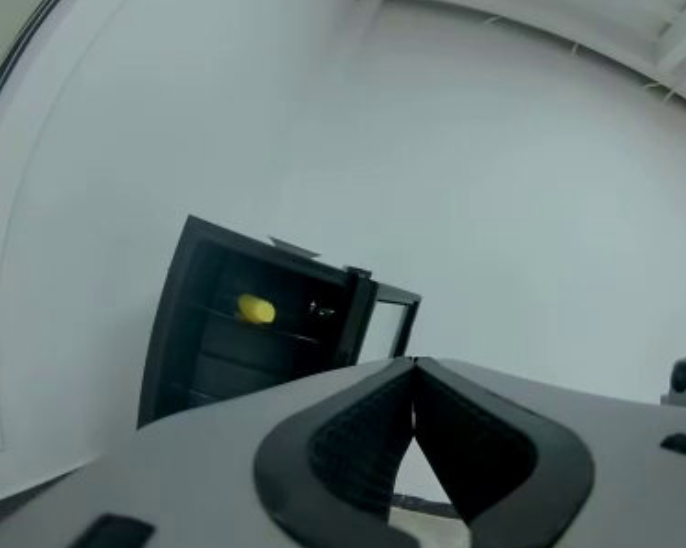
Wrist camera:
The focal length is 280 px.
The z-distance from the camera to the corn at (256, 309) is 61.9 cm.
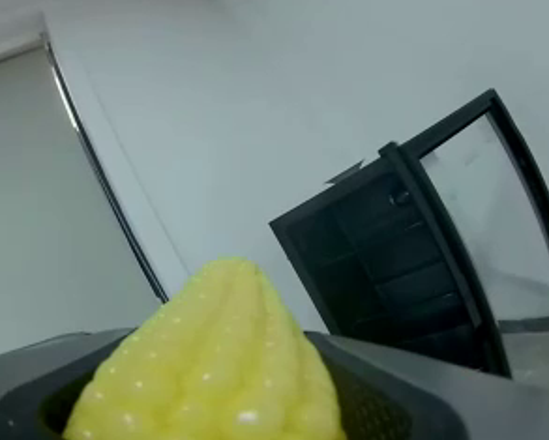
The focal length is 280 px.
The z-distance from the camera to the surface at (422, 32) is 87.7 cm.
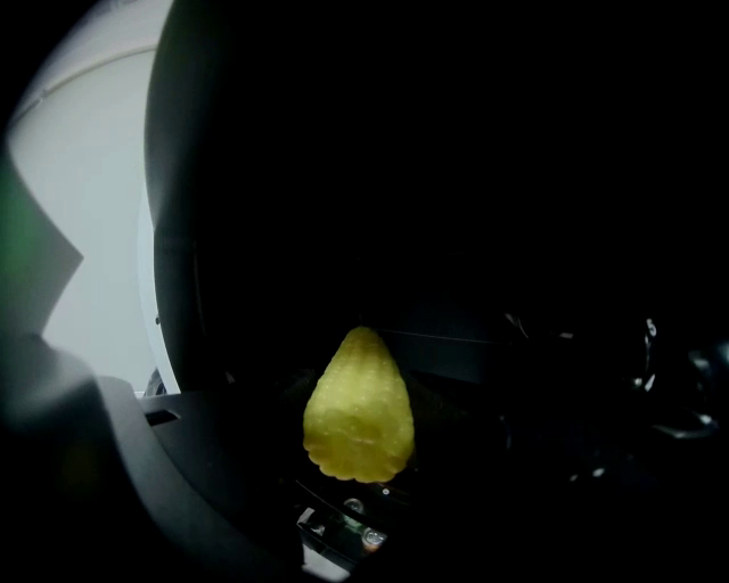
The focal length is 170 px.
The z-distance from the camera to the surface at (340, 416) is 6.1 cm.
